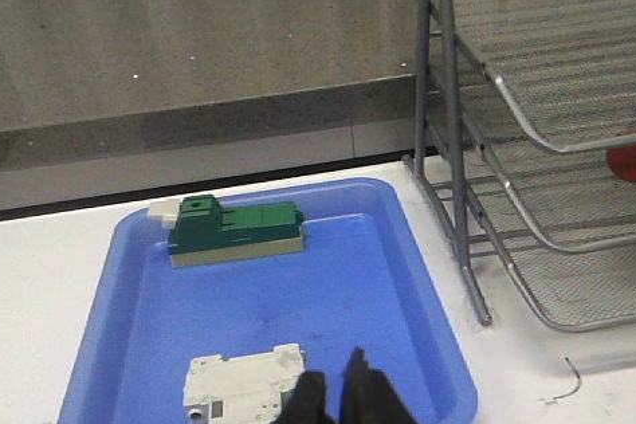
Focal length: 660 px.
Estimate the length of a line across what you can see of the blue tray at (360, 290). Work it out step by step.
True size ~ 25.8 cm
Edges: (75, 363), (438, 299)
Size in pixels = sqrt((438 - 75)**2 + (363 - 299)**2) = 369 px
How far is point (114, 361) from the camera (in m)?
0.480
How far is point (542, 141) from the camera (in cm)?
38.7
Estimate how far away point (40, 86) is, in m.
0.744
